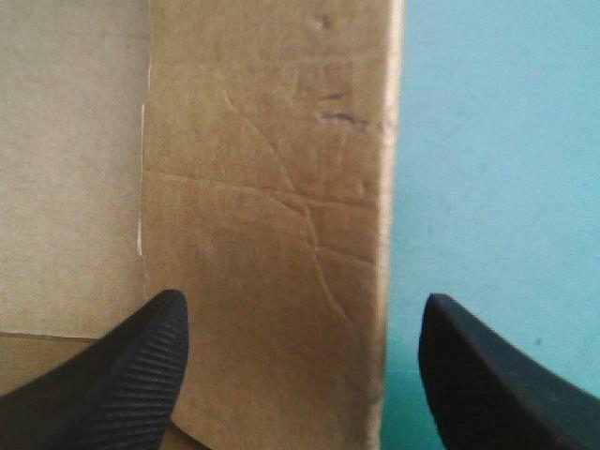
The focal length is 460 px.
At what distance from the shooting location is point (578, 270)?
0.725 feet

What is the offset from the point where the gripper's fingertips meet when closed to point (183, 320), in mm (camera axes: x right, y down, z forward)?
(-30, -3, -6)

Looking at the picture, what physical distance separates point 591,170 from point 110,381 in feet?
0.73

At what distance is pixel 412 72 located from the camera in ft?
0.70

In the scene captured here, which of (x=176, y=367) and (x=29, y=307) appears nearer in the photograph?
(x=176, y=367)

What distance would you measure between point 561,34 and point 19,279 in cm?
27.8

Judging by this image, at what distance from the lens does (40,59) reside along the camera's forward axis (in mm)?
216

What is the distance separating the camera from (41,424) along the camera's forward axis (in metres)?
0.06

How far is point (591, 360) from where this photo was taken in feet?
0.74

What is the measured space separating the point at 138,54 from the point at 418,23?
12.9 centimetres

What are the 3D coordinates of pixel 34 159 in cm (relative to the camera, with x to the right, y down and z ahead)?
(-12.5, -2.0, 22.0)

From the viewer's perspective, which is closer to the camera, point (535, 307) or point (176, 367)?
point (176, 367)

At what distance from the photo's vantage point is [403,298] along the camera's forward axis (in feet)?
0.74

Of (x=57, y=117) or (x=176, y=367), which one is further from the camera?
(x=57, y=117)

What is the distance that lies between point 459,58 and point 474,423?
0.555 feet

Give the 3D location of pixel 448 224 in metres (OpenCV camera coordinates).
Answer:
(0.071, 0.010, 0.221)

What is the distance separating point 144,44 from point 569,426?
0.696 feet

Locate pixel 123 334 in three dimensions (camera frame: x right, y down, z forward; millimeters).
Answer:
(-35, 26, 93)

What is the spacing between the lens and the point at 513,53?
0.697 feet

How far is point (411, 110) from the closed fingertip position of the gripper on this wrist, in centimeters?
13.1

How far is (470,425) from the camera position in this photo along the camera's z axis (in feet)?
0.30

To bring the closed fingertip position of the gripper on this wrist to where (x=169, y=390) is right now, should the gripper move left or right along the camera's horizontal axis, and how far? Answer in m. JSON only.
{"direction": "left", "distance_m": 0.031}

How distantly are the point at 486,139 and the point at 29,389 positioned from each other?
20.1cm

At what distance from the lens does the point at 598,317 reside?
22.3cm

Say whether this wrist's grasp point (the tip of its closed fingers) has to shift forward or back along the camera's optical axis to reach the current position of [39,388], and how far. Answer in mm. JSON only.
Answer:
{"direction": "back", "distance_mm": 48}
